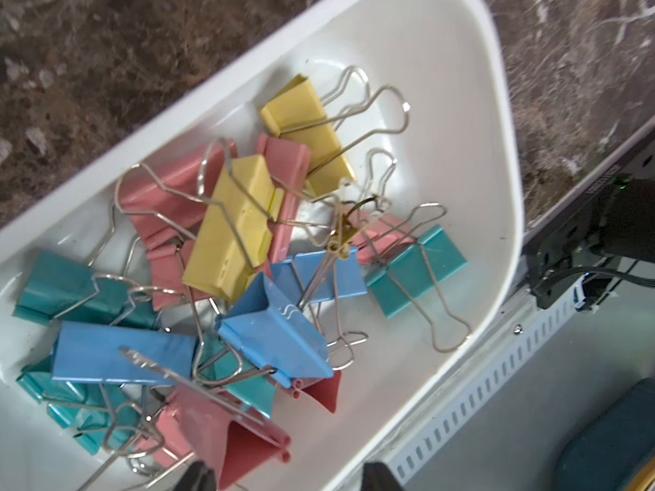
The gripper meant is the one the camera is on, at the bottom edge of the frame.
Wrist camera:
Q1. Tell me how much farther the gripper must advance to line up with the pink binder clip at (139, 193).
A1. Roughly 2.8 in.

Q2. Tell me how much farther the gripper must advance to line up with the yellow clip at (219, 272).
A2. Roughly 2.2 in.

Q3. Tell me how much farther the gripper must advance to line up with the teal clip at (59, 283).
A3. Roughly 2.3 in.

Q4. Is the arm lined up on the teal clip at (59, 283), give or take 2 in?
A4. No.

Q5. Would the jaws have to travel up or down in the wrist-cam image to be aimed directly at the yellow clip at (219, 272)?
A5. Up.

Q6. to reach the yellow clip at (219, 272) do the jaws go right?
A6. No.

